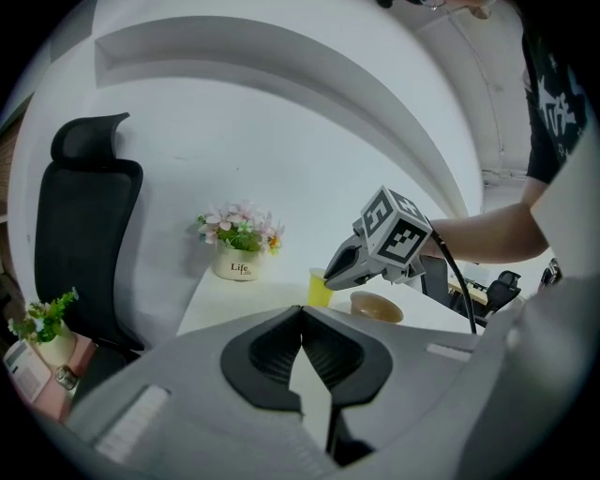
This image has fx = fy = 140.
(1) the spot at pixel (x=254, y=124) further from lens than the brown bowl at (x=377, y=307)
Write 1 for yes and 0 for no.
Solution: 1
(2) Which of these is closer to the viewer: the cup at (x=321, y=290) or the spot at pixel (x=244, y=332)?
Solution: the spot at pixel (x=244, y=332)
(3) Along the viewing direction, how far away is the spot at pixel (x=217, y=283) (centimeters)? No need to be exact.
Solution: approximately 29 centimeters
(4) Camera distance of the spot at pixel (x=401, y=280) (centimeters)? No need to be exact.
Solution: approximately 19 centimeters
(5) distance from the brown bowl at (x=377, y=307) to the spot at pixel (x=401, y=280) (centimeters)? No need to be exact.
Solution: approximately 10 centimeters
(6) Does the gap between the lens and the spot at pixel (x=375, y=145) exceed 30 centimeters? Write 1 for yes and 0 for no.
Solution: 1
